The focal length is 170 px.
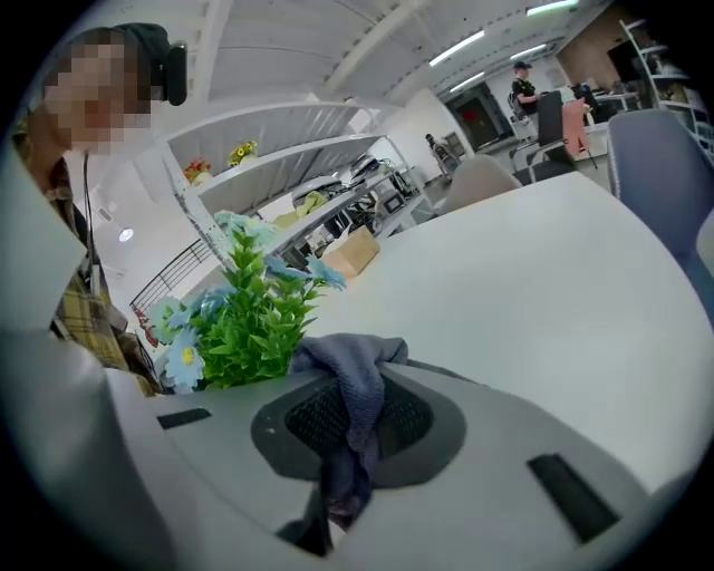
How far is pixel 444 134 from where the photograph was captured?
3.59 metres

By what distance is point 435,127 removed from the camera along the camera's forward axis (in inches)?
139.33

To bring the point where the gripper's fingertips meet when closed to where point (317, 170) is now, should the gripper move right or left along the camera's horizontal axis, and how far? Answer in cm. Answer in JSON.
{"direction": "left", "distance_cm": 44.3}

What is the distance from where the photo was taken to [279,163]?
89.2cm

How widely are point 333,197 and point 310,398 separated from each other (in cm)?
121.5

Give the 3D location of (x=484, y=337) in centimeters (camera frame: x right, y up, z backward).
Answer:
(10.4, -5.1, -12.3)

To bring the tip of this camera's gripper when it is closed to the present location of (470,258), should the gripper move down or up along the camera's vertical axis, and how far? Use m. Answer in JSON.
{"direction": "up", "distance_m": 0.081}

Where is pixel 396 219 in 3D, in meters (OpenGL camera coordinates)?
(0.287, 0.517, -1.403)

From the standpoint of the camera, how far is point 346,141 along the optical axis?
3.792 ft

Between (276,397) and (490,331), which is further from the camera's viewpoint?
(490,331)

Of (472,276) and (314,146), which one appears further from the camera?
(314,146)

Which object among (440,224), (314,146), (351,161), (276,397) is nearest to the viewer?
(276,397)

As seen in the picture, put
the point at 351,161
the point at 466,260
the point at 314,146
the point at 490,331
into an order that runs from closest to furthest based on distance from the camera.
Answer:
the point at 490,331 < the point at 466,260 < the point at 314,146 < the point at 351,161

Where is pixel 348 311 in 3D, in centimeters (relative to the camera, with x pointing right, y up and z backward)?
(-2.8, -6.2, -30.8)

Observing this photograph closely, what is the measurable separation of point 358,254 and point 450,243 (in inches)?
8.57

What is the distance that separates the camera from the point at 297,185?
4.759 ft

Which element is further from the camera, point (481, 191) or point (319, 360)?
point (481, 191)

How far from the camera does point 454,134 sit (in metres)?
3.43

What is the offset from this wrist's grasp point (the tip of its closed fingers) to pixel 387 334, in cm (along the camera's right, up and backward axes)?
(3.7, -1.6, -9.7)

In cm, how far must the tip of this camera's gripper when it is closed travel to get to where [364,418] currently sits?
3.9

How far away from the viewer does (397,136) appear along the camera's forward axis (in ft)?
13.54

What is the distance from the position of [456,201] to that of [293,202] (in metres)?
1.05

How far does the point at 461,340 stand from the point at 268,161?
1113 millimetres

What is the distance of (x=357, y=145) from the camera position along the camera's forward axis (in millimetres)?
1441

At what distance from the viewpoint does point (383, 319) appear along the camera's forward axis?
0.754 feet

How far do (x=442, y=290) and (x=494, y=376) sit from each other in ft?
0.40

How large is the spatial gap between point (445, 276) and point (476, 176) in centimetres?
87.8
